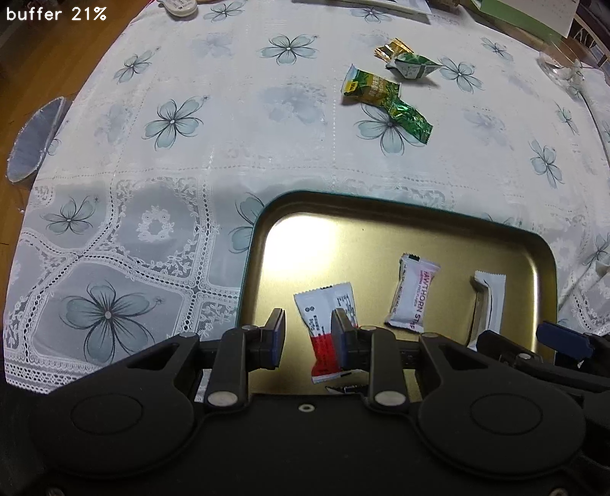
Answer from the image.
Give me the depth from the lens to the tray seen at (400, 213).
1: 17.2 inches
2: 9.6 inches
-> 2
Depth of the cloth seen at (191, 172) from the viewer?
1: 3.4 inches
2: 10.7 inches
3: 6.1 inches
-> 2
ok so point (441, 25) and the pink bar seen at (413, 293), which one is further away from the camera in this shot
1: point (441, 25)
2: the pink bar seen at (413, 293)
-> 1
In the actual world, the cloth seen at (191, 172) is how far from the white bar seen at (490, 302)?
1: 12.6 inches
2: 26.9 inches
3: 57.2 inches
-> 1
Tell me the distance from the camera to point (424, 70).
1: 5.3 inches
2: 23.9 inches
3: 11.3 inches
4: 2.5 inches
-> 3
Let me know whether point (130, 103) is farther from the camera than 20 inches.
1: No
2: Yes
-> 1
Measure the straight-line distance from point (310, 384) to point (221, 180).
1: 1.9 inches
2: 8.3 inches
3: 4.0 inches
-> 2
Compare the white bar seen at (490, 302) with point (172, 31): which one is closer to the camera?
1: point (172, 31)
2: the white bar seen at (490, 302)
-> 2
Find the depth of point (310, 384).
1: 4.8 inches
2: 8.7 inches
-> 2
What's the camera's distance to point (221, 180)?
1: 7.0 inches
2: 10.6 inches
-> 2
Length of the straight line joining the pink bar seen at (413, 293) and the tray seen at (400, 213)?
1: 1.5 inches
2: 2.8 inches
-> 2
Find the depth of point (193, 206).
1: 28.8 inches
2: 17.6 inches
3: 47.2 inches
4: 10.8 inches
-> 4
